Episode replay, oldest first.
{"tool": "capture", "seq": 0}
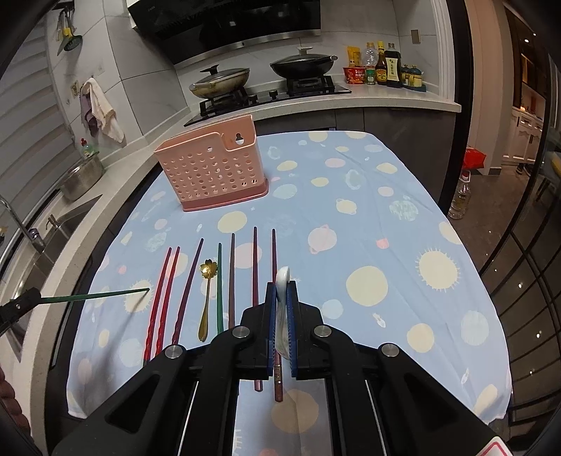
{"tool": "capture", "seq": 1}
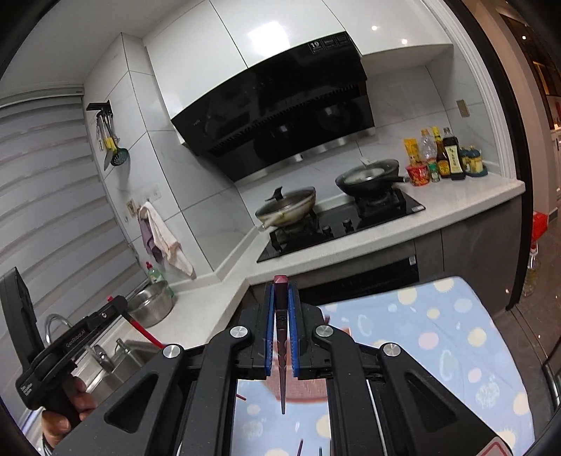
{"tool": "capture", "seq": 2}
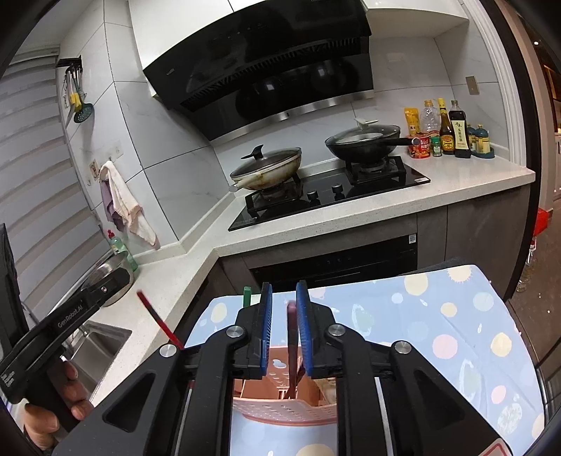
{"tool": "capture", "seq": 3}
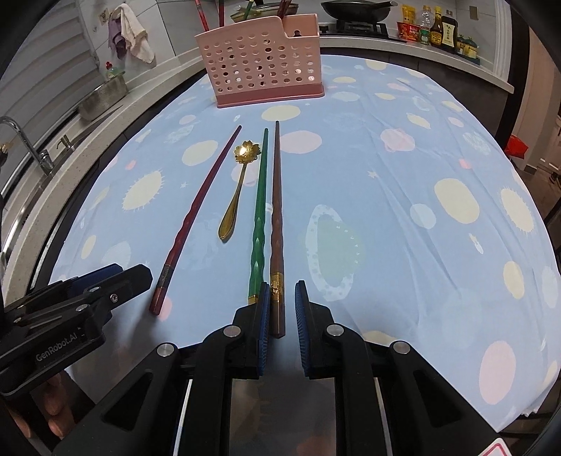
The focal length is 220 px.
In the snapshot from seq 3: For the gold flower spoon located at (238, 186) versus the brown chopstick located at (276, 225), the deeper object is the gold flower spoon.
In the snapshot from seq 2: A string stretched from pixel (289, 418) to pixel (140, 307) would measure 55 centimetres.
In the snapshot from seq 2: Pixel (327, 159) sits 109 centimetres from the camera.
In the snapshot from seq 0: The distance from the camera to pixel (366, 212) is 33 centimetres.
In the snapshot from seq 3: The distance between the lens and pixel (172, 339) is 12 centimetres.
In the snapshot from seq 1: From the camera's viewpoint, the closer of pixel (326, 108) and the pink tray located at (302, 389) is the pink tray located at (302, 389).
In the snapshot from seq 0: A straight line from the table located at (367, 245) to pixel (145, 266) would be 37 centimetres long.
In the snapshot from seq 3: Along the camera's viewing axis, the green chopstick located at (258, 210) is 17 centimetres out.
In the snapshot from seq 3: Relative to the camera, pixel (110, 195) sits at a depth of 23 centimetres.
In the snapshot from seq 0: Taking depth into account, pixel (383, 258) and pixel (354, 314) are 9 centimetres apart.
